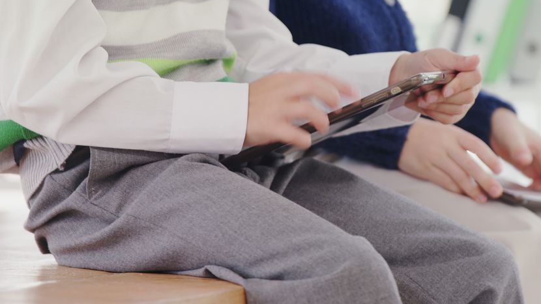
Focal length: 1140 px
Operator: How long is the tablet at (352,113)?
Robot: Best guess, 23.5 centimetres.
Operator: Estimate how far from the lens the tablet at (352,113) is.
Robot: Depth: 108.5 centimetres.
